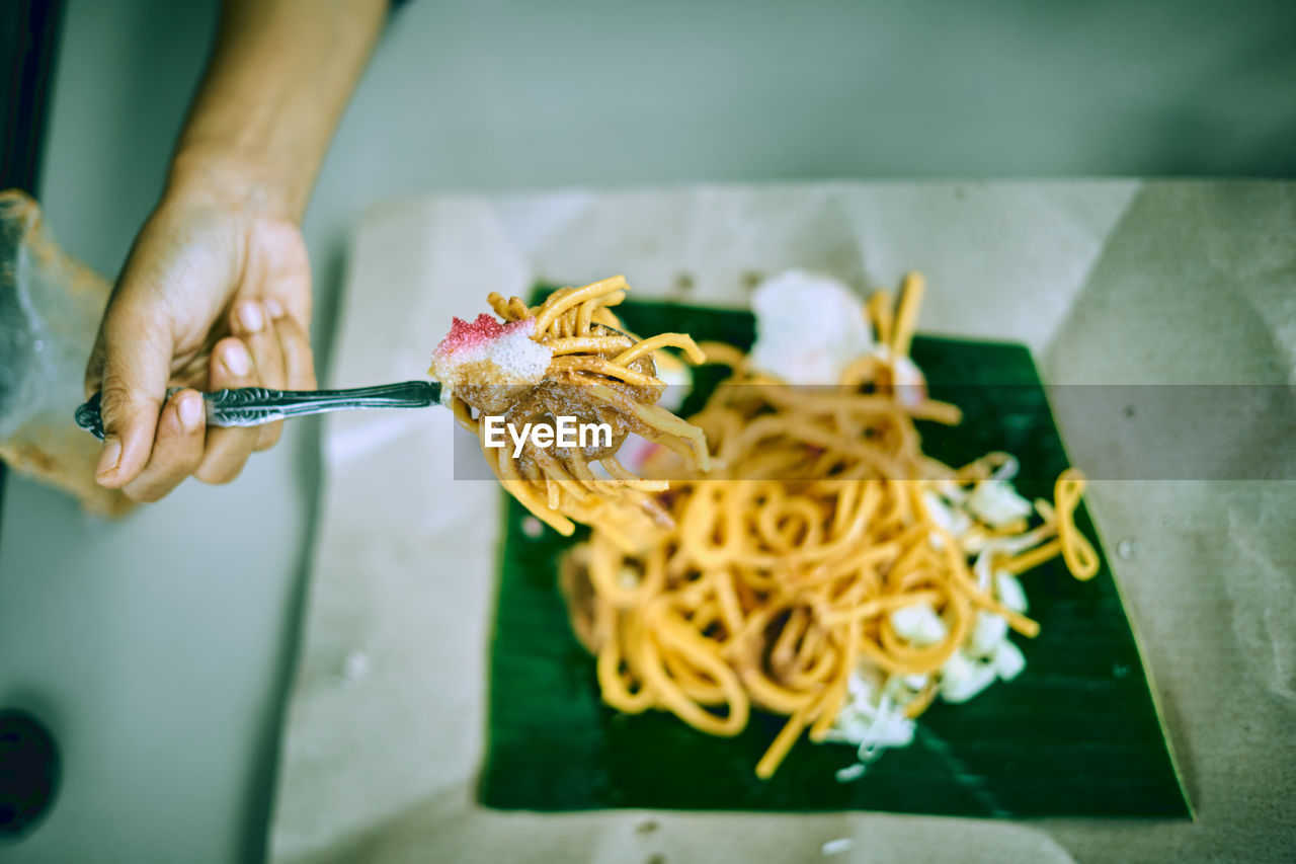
Q: closest to cam between the metal fork and the green banana leaf?
A: the metal fork
Q: Across, is the green banana leaf bigger than 22 centimetres?
A: yes
